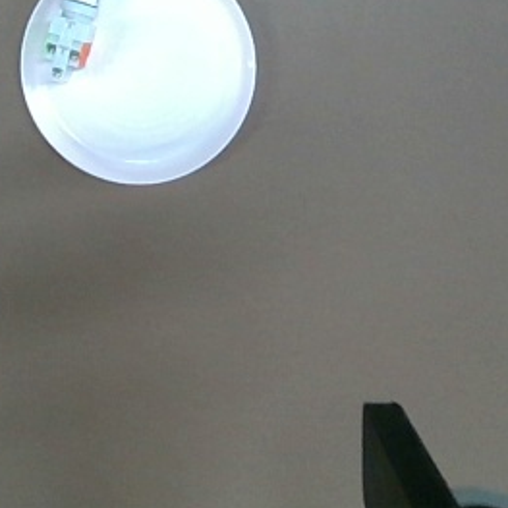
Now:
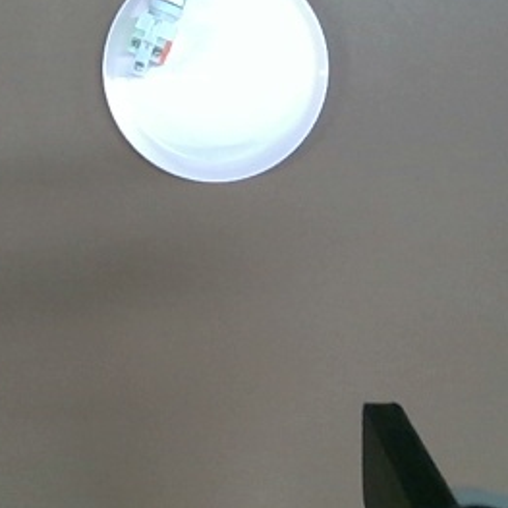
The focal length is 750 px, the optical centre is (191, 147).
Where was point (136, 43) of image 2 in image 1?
[51, 49]
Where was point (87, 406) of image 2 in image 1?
[47, 426]
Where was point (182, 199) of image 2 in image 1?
[120, 205]
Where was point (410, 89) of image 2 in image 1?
[342, 68]
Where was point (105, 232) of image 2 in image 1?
[44, 247]
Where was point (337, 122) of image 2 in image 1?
[270, 109]
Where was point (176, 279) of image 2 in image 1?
[123, 287]
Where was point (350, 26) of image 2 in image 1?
[274, 8]
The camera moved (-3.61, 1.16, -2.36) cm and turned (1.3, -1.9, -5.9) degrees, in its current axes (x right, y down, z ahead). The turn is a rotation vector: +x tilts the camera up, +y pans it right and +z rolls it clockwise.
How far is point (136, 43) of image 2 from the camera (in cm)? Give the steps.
Same point in image 1: (51, 49)
Lens distortion: small
Without the rotation = (51, 49) rotated by (-1.3, 1.9, 5.9) degrees = (87, 54)
Parallax in x = 87 - 136 = -49 px
Pixels from centre = 87 - 191 = -104 px
Depth = (focal length * move right - pixels from centre * move ahead) / parallax = (750 * (-3.61) - (-104) * (-2.36)) / (-49) = (-2707.5 - 245.44) / (-49) = -2952.94 / (-49) = 60.3 cm
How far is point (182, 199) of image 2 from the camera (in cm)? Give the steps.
Same point in image 1: (120, 205)
Lens distortion: small
Without the rotation = (120, 205) rotated by (-1.3, 1.9, 5.9) degrees = (138, 216)
Parallax in x = 138 - 182 = -44 px
Pixels from centre = 138 - 191 = -53 px
Depth = (focal length * move right - pixels from centre * move ahead) / parallax = (750 * (-3.61) - (-53) * (-2.36)) / (-44) = (-2707.5 - 125.08) / (-44) = -2832.58 / (-44) = 64.4 cm
